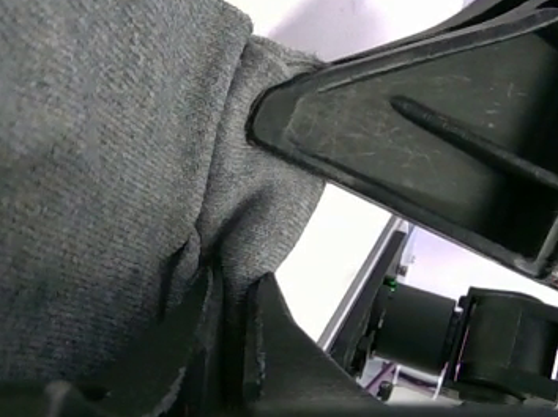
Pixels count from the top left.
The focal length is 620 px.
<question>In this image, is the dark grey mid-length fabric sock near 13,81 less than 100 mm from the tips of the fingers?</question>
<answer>yes</answer>
